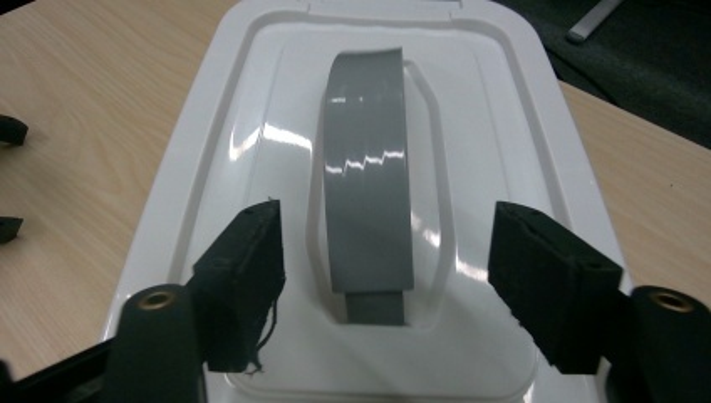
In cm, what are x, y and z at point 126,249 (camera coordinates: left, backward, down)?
(16.6, -26.4, 3.5)

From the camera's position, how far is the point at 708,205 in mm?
299

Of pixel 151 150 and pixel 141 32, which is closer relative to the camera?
pixel 151 150

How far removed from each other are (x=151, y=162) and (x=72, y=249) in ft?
0.28

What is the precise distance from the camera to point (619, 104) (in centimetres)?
124.1

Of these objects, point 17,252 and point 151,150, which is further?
point 151,150

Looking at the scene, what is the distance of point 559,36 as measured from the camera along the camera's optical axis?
142.9 cm

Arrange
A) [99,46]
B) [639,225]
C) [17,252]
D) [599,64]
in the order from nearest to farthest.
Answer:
1. [17,252]
2. [639,225]
3. [99,46]
4. [599,64]

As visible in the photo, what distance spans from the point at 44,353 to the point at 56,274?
5.3 centimetres

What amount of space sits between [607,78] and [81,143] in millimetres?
1577

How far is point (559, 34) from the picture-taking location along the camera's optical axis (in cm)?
143.3

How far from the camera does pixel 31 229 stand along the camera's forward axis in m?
0.27

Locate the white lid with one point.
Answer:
[252, 108]

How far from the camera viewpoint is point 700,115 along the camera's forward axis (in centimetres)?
122.8

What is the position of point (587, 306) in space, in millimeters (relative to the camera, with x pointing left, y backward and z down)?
(-45, -70, 21)

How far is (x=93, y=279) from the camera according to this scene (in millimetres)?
252

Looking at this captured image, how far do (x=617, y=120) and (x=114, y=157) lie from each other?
18.01 inches

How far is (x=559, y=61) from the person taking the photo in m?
1.35

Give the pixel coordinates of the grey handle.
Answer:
[366,193]
